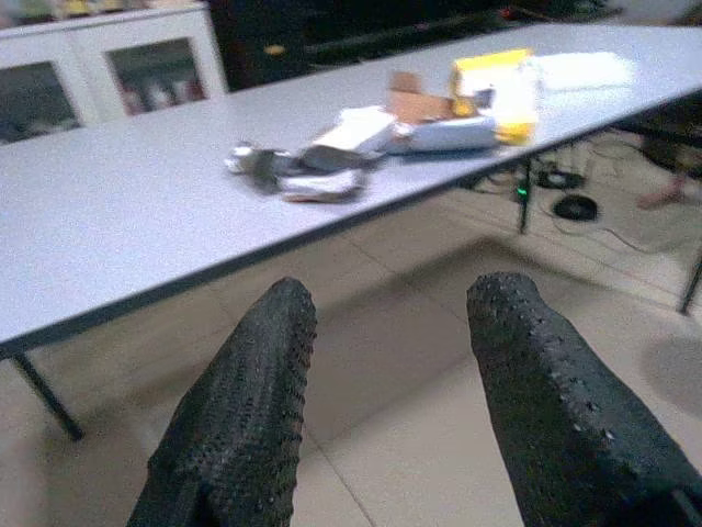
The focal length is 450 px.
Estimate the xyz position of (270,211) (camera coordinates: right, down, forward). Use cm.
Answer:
(-9.1, -5.2, 47.4)

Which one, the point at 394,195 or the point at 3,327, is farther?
the point at 394,195

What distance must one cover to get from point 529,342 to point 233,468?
48 mm

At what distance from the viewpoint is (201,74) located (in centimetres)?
127.5

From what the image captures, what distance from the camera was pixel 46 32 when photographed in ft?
3.45

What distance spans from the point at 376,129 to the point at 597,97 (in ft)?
1.22

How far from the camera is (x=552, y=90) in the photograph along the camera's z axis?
71.9 cm

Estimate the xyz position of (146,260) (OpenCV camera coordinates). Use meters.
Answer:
(-0.198, 0.001, 0.419)

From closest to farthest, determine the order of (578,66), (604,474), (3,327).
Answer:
(604,474) < (3,327) < (578,66)

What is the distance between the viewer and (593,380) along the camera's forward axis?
6.3 cm

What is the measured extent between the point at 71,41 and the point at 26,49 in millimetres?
98

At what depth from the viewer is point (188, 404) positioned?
0.07 metres

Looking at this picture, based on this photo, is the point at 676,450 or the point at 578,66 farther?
the point at 578,66

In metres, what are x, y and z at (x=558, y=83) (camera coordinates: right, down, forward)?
(0.326, -0.284, 0.719)

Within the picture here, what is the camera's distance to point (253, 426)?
61mm

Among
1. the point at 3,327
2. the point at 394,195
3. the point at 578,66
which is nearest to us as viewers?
the point at 3,327

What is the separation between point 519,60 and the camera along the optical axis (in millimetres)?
642

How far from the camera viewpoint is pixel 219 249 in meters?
0.42

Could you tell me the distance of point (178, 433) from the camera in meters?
0.06

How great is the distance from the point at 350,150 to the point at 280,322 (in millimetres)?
441

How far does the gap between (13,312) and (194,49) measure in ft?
3.55

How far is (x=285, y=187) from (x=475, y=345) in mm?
427
